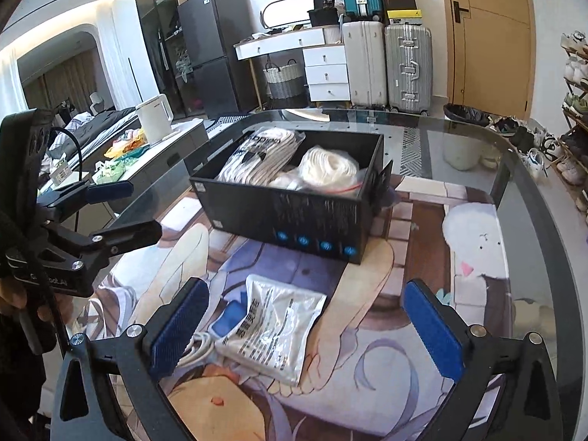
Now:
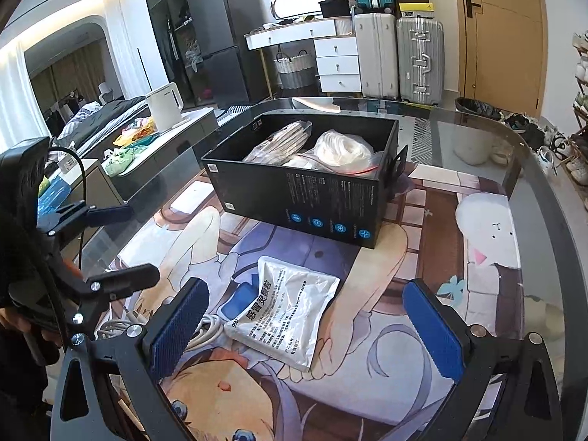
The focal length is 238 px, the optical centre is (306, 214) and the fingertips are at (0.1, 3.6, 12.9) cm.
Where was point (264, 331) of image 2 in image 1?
[253, 348]
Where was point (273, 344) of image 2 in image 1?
[263, 360]
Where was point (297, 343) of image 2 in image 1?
[285, 359]
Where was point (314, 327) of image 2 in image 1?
[302, 344]
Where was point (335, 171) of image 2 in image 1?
[320, 190]
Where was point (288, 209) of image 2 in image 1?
[275, 227]
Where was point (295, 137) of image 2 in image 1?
[281, 153]
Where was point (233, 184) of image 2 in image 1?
[220, 203]
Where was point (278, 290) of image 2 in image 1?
[266, 307]
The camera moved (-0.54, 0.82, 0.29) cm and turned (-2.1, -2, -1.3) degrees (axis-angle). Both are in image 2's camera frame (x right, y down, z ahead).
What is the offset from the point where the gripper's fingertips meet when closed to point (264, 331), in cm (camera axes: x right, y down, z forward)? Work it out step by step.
Match in image 1: (253, 348)
Lens distortion: too large to triangulate
Estimated depth ≈ 15.2 cm
Right of the camera ≈ -3.0 cm
Down from the camera ≈ 8.3 cm
From the fingertips = (right, down, depth) - fingertips = (-3.0, 8.3, 15.2) - (0.1, 3.6, 12.9) = (-3.1, 4.7, 2.3) cm
If I closed now, would that point be between the fingertips? no
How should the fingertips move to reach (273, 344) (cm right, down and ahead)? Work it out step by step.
Match in image 1: (263, 360)
Lens distortion: too large to triangulate
Estimated depth ≈ 14.4 cm
Right of the camera ≈ -2.2 cm
Down from the camera ≈ 8.8 cm
From the fingertips = (right, down, depth) - fingertips = (-2.2, 8.8, 14.4) - (0.1, 3.6, 12.9) = (-2.3, 5.2, 1.5) cm
If I closed now, would that point be between the fingertips? no
